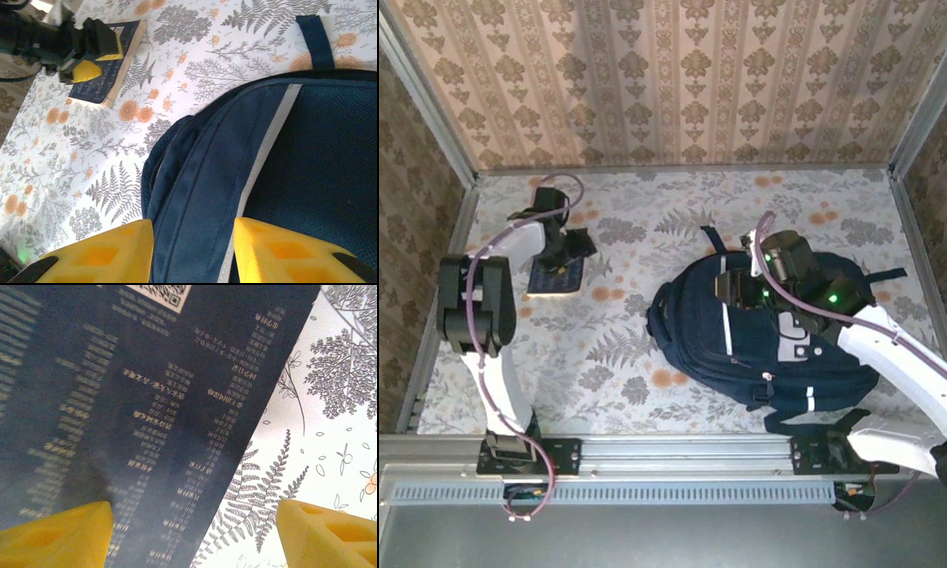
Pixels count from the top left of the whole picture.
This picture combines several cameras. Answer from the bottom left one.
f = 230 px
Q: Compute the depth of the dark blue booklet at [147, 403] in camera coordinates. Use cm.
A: The depth is 9.7 cm.
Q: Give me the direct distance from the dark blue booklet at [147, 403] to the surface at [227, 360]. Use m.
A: Looks like 0.039 m.
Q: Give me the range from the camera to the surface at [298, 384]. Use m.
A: Approximately 0.124 m.
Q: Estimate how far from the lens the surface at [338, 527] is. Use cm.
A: The surface at [338, 527] sits about 7.0 cm away.
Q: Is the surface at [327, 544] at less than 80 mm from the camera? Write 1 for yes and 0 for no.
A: 1
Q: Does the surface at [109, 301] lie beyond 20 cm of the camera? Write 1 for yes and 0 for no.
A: 0
